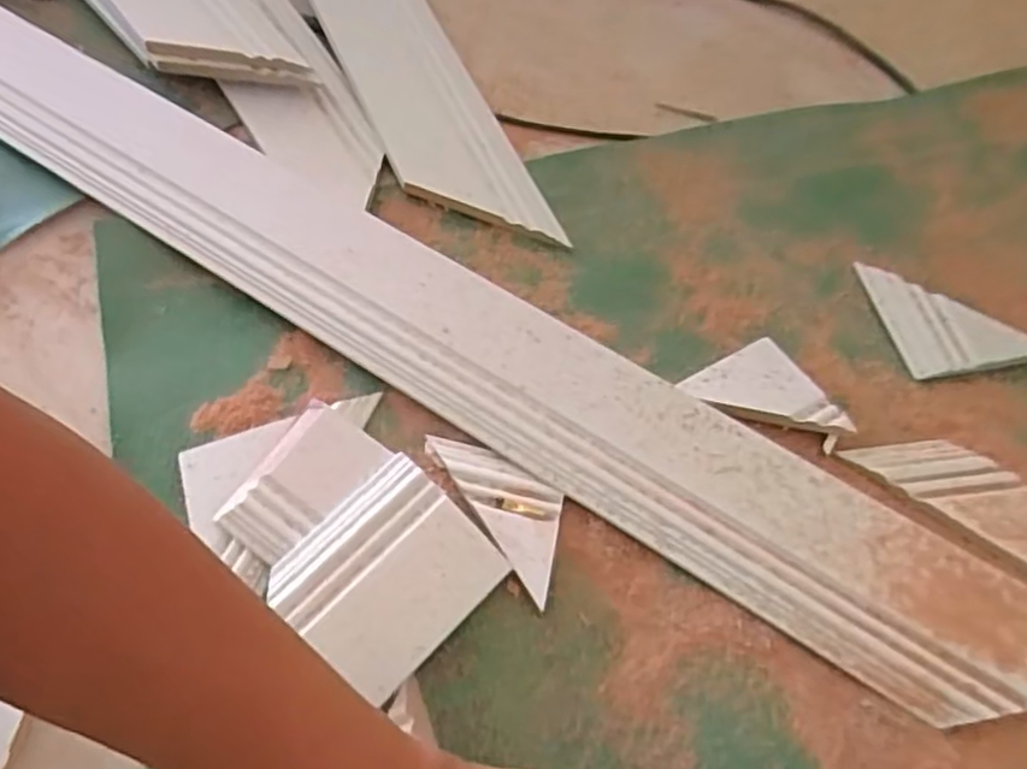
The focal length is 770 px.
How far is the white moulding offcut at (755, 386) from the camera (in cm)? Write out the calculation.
Edge pixels: (676, 385), (855, 428)
Real size ≈ 12.3 cm
Apparent size = √((855 − 676)² + (428 − 385)²) = 184 px
Distance = focal length × real size / apparent size = 770 × 12.3 / 184 = 51.5 cm
